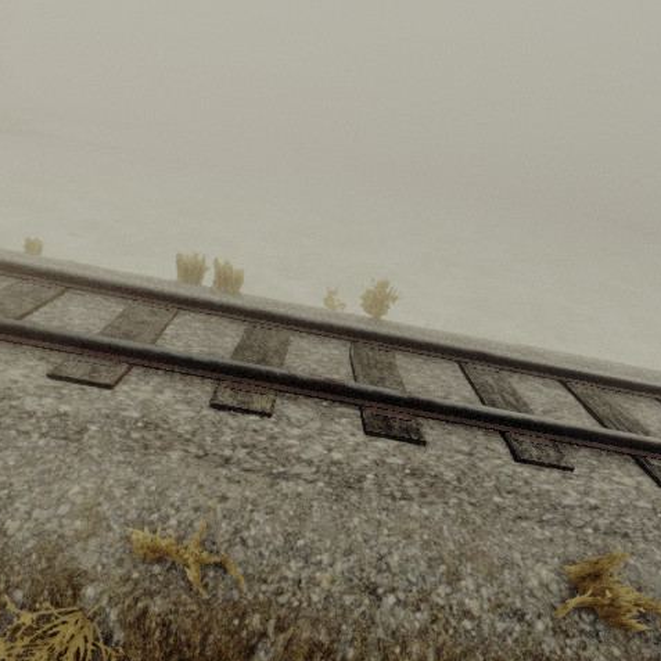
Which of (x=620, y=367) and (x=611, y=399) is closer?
(x=611, y=399)

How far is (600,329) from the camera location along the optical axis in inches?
561

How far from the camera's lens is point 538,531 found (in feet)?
11.6

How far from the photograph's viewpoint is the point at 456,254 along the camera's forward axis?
21170 millimetres

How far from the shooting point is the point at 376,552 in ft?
9.85

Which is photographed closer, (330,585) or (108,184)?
(330,585)

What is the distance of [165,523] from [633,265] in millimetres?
34763

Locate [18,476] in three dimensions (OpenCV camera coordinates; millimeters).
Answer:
(-2144, 1001, 2900)

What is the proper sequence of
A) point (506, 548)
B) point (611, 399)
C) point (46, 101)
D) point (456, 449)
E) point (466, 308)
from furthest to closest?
point (46, 101), point (466, 308), point (611, 399), point (456, 449), point (506, 548)

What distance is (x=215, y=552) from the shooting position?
2.77 meters

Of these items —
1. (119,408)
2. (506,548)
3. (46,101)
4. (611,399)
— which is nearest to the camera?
(506,548)

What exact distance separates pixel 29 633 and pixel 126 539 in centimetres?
69

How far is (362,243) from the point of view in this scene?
753 inches

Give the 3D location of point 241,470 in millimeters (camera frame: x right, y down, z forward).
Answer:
(-704, 1109, 3418)

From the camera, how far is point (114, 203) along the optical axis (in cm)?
1589

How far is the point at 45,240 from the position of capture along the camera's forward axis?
36.0ft

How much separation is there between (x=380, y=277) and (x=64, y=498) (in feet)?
40.9

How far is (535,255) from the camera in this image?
25310 mm

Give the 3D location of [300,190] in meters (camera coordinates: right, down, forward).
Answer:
(-2.02, -8.93, 28.95)

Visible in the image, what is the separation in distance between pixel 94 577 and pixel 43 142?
95.9ft

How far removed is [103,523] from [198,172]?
2687cm
